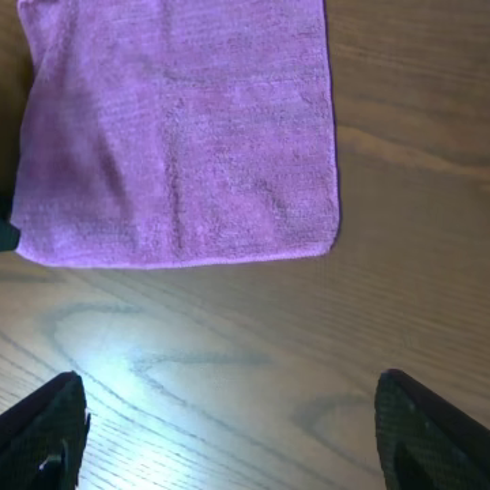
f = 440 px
How far am I from the purple cloth seen at (178, 174), measured at the fingertips in centimetres?
30.5 centimeters
